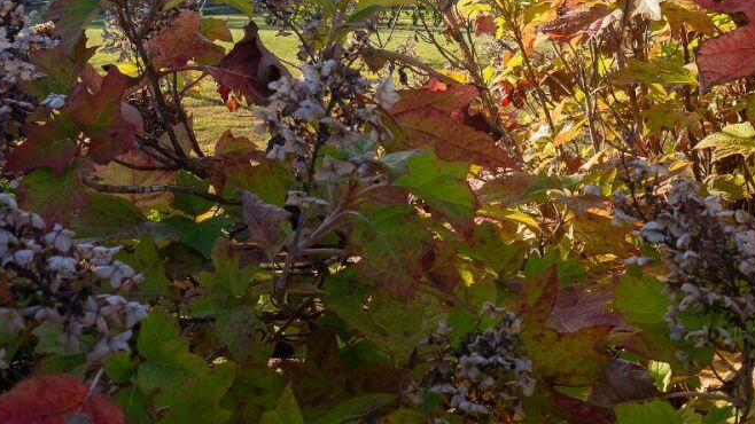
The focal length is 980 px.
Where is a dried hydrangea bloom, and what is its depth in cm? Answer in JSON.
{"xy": [700, 256], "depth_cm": 112.1}
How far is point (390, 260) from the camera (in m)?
1.142
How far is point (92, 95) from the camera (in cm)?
117.8
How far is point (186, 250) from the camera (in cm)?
119.5
